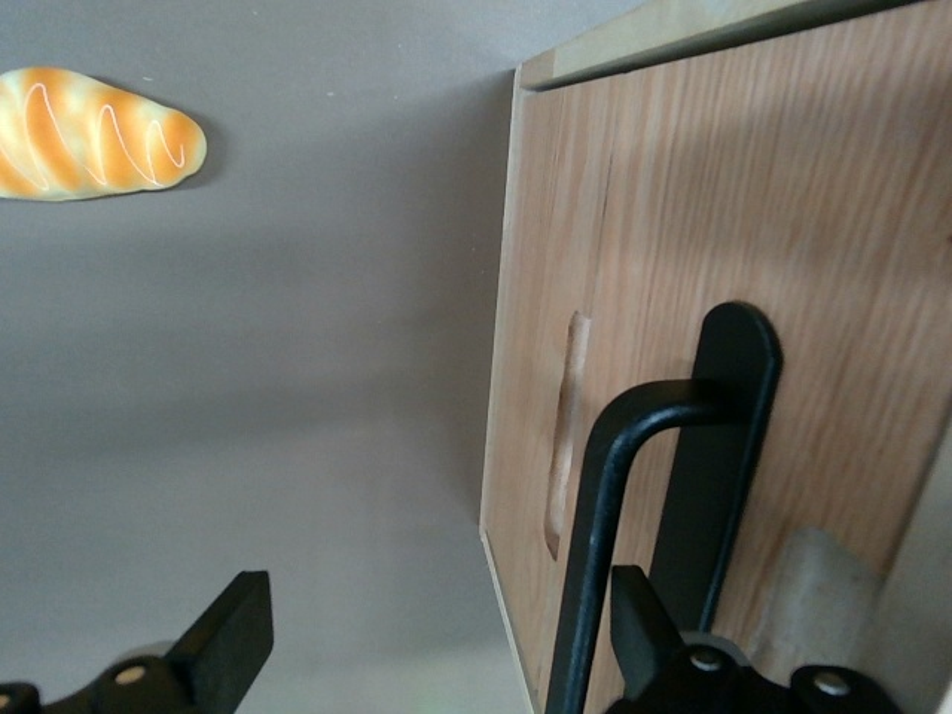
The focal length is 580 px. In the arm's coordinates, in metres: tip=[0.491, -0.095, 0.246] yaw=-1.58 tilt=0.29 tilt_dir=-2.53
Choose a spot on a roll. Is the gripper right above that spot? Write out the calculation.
Roll: pixel (89, 134)
Spot straight below the gripper: (397, 305)
Error right in the image ≈ -0.149 m
Error up in the image ≈ 0.109 m
Image right, in the arm's axes = (cos(yaw), sin(yaw)) = (cos(-1.58), sin(-1.58)) = (-0.009, -1.000)
Image up, in the arm's axes = (-sin(yaw), cos(yaw)) = (1.000, -0.009)
Move = error right * image right + error up * image up = -0.149 * (-0.009, -1.000) + 0.109 * (1.000, -0.009) = (0.110, 0.148) m
New position = tip + move = (0.491, -0.095) + (0.110, 0.148) = (0.601, 0.053) m
Length of the move = sqrt(0.110^2 + 0.148^2) = 0.184 m
Lined up (within 0.02 m)? 0.184 >= 0.02, so no
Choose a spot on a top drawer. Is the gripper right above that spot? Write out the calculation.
Top drawer: pixel (832, 223)
Spot straight below the gripper: (397, 305)
Error right in the image ≈ 0.075 m
Error up in the image ≈ 0.093 m
Image right, in the arm's axes = (cos(yaw), sin(yaw)) = (cos(-1.58), sin(-1.58)) = (-0.009, -1.000)
Image up, in the arm's axes = (-sin(yaw), cos(yaw)) = (1.000, -0.009)
Move = error right * image right + error up * image up = 0.075 * (-0.009, -1.000) + 0.093 * (1.000, -0.009) = (0.092, -0.076) m
New position = tip + move = (0.491, -0.095) + (0.092, -0.076) = (0.583, -0.171) m
Length of the move = sqrt(0.092^2 + (-0.076)^2) = 0.119 m
Lined up (within 0.02 m)? 0.119 >= 0.02, so no
